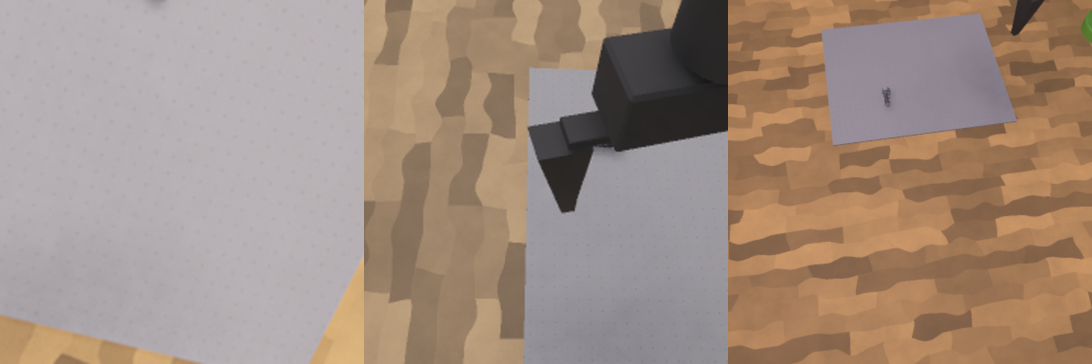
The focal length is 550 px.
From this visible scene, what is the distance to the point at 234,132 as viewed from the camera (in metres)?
0.33

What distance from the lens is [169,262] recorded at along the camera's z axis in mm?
350

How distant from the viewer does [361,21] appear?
0.33 meters

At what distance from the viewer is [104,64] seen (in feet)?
1.01

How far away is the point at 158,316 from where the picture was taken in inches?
14.16

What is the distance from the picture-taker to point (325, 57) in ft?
1.09

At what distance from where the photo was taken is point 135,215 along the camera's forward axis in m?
0.34

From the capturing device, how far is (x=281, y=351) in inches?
15.19

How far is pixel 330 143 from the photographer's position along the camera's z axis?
34.9 centimetres
